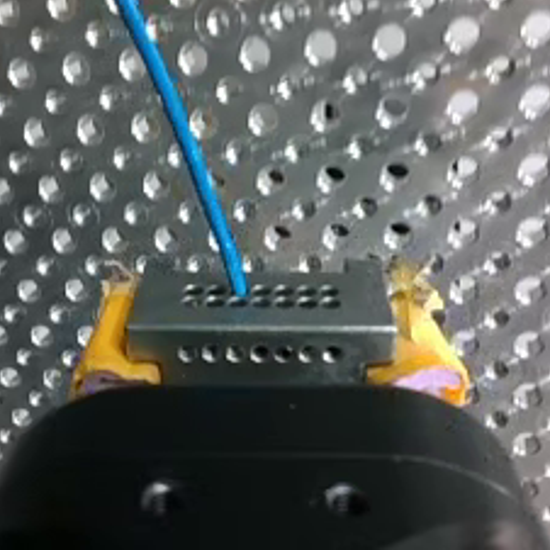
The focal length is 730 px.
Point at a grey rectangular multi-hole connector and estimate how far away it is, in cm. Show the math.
Pixel: (300, 334)
Opposite edges: (127, 330), (392, 320)
Apparent span = sqrt((392 - 127)^2 + (330 - 320)^2) = 265 px
Physical span: about 4.3 cm
Distance from the camera = focal length * physical span / apparent span = 730 * 4.3 / 265 = 11.8 cm
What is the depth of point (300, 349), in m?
0.12
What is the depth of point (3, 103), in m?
0.25
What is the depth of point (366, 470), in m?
0.08
